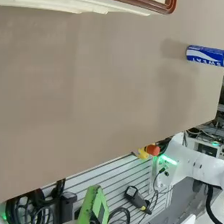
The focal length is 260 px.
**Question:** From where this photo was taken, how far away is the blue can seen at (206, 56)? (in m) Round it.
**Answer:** 0.75 m

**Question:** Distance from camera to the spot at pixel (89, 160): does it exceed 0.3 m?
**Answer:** Yes

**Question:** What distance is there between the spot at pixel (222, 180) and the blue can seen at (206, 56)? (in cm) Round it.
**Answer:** 46 cm

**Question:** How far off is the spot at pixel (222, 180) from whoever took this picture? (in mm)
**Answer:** 880 mm

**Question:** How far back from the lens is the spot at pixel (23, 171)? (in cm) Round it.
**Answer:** 47 cm

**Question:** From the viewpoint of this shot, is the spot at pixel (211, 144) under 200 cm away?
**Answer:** No

